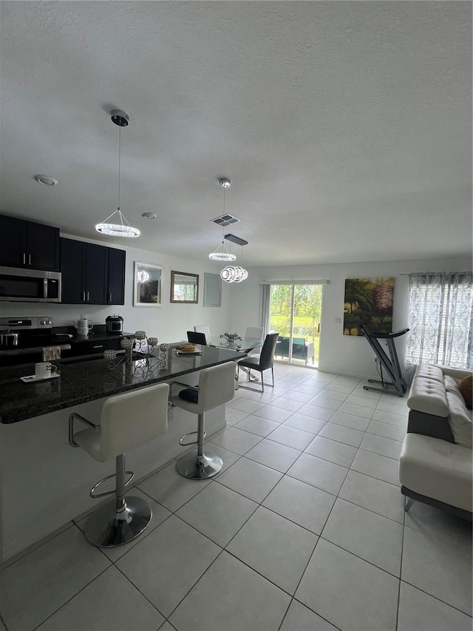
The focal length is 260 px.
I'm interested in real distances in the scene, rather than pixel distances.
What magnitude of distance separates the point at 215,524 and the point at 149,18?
2.62 meters

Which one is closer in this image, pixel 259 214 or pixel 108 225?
pixel 108 225

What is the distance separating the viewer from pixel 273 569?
1446mm

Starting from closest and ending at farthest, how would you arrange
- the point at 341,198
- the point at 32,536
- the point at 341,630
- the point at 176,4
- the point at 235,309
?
the point at 176,4, the point at 341,630, the point at 32,536, the point at 341,198, the point at 235,309

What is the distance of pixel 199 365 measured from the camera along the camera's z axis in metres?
2.19

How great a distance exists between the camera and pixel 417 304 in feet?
15.8

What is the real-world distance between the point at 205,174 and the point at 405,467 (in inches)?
105

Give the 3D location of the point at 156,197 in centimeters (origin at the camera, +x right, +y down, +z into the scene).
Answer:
(-80, -118, 254)

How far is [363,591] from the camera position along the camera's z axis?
135cm

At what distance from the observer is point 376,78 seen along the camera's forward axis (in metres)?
1.13

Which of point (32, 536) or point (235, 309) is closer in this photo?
point (32, 536)

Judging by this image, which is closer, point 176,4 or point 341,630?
point 176,4

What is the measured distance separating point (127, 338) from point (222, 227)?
1.98 meters

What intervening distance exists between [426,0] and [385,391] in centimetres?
494

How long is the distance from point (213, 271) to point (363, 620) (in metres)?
6.34

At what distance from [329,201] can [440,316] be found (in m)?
3.65

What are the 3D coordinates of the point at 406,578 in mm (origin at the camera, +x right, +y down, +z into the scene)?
(951, 1469, 1424)

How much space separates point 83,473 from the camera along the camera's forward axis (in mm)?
1775

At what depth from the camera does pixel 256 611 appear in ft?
4.09

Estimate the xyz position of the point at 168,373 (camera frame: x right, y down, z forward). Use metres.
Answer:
(-0.52, 0.44, 1.93)

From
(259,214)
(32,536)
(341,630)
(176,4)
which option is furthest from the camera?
(259,214)

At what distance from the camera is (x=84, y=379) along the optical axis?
1689 mm

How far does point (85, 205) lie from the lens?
2797 millimetres
